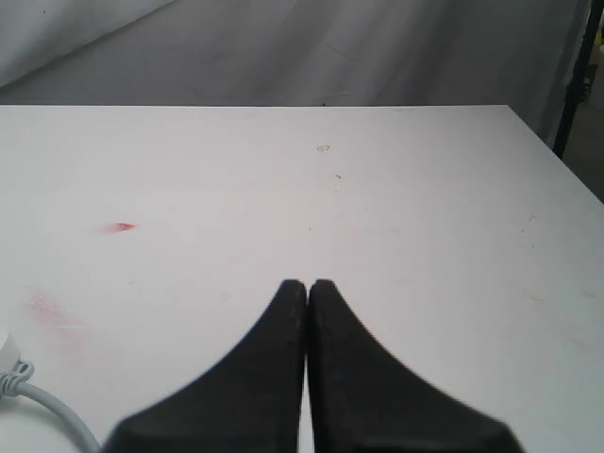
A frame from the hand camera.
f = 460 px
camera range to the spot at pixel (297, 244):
0.416 m
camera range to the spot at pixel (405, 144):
0.582 m
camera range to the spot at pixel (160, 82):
0.912 m
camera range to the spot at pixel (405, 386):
0.069 m
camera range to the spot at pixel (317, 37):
0.888 m
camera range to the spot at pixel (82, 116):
0.633 m
